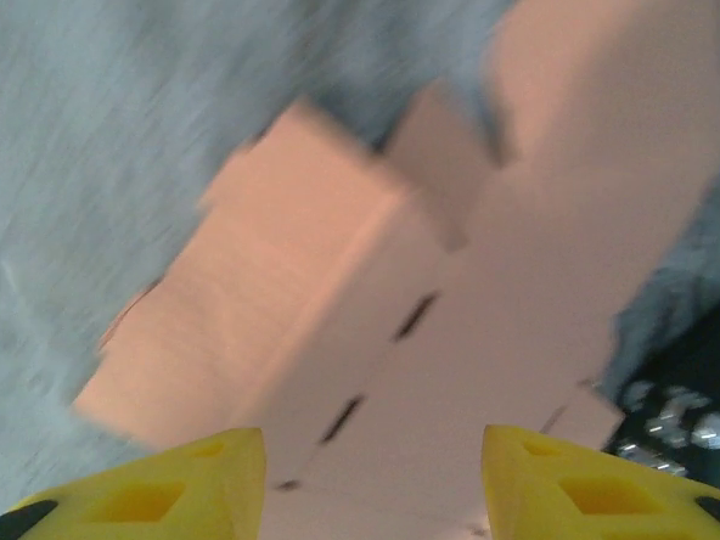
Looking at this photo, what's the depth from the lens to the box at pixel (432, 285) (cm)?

Around 17.8 cm.

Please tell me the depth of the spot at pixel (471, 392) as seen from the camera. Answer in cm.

The camera is 21.8 cm from the spot at pixel (471, 392).

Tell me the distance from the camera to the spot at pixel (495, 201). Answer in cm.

Maybe 19.1 cm.

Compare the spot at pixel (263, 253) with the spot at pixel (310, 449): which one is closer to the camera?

The spot at pixel (263, 253) is the nearer one.

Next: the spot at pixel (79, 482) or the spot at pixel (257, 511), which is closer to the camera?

That would be the spot at pixel (79, 482).

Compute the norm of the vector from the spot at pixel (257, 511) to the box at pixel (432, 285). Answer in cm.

Looks like 10.8 cm.

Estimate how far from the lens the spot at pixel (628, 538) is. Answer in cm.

5.6 cm, roughly.

